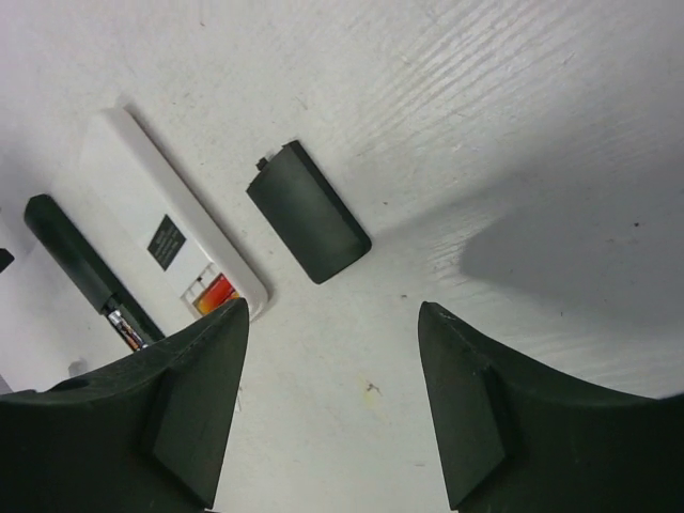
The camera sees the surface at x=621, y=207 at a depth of 0.123 metres.
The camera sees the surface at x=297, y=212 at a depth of 0.180 metres.
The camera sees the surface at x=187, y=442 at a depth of 0.090 metres.
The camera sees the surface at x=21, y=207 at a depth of 0.345 metres.
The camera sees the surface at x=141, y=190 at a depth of 0.214 metres.
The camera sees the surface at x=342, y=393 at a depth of 0.226 metres.
